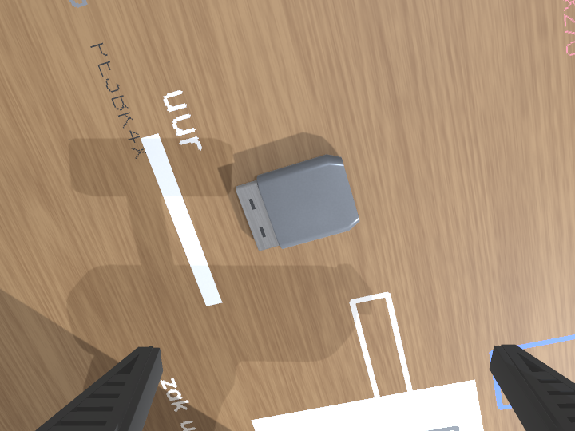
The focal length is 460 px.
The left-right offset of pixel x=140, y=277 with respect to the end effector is 8 cm to the left.
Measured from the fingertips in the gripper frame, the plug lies 0 cm to the left, 0 cm up and 10 cm forward.
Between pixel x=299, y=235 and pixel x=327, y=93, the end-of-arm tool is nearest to pixel x=299, y=235.
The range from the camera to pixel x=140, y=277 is 24 cm.
